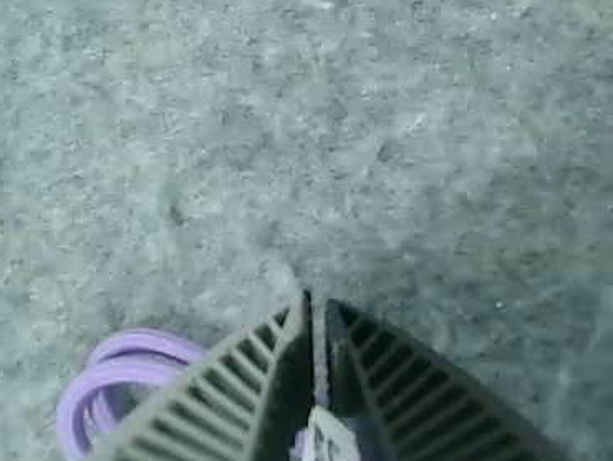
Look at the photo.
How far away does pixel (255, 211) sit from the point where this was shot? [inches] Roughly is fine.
7 inches
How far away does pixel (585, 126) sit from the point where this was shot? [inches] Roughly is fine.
6 inches
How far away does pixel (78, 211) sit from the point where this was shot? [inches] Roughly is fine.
7 inches
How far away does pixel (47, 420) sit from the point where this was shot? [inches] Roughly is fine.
7 inches
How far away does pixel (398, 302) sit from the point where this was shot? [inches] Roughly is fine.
6 inches
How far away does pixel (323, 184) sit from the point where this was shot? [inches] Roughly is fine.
7 inches
